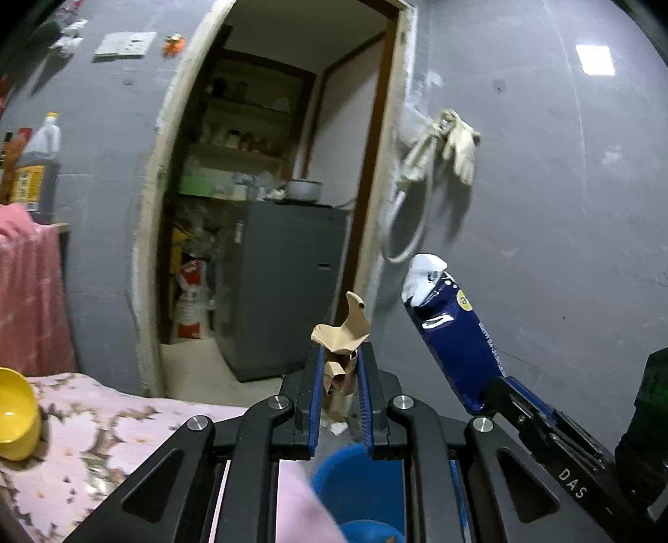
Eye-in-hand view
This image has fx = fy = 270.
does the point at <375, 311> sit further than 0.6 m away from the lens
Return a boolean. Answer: true
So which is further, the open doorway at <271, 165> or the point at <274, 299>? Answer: the open doorway at <271, 165>
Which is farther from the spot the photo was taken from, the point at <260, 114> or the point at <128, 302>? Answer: the point at <260, 114>
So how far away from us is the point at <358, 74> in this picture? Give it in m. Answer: 1.33 m
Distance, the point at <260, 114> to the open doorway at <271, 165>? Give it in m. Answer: 0.43 m
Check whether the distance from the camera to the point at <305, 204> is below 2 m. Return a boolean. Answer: true
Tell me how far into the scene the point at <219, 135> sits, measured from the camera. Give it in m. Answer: 1.63 m
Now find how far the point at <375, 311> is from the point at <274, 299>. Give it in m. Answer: 0.46 m
